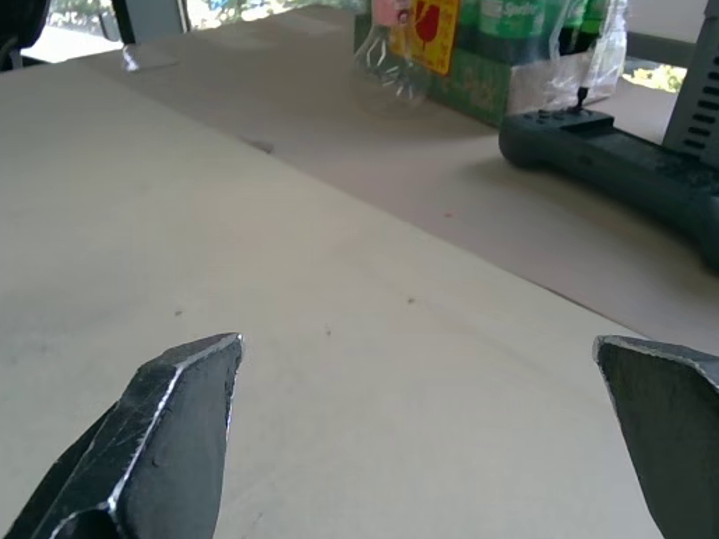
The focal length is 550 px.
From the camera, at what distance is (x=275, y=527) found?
196 mm

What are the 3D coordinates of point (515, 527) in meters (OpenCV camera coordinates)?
(0.056, 0.093, 0.191)

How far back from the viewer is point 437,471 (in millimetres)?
211

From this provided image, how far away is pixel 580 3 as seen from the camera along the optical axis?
433 mm

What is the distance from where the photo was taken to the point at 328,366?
25.8 centimetres

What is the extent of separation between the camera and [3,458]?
220 mm

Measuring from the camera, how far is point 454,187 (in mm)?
398

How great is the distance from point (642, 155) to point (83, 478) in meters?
0.379

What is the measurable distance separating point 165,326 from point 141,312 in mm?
18

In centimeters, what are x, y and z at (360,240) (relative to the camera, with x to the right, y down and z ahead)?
(0.1, -1.7, 33.8)

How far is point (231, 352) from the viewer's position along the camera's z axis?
102 millimetres

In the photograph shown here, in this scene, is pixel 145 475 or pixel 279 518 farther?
pixel 279 518

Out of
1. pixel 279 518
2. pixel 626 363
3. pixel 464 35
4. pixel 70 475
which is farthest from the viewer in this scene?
pixel 464 35

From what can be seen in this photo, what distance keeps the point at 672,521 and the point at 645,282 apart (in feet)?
0.841

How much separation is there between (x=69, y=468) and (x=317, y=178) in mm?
353

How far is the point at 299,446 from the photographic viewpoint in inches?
8.79

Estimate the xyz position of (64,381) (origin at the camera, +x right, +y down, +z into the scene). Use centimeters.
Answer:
(-13.4, 5.1, 25.3)

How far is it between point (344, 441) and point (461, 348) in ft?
0.248

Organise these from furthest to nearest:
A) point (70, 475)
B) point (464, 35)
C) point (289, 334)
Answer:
1. point (464, 35)
2. point (289, 334)
3. point (70, 475)

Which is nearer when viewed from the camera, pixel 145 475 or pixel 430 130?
pixel 145 475

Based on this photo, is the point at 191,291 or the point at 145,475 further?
the point at 191,291

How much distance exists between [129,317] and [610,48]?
447 millimetres

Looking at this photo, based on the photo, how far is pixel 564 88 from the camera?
47.7 cm
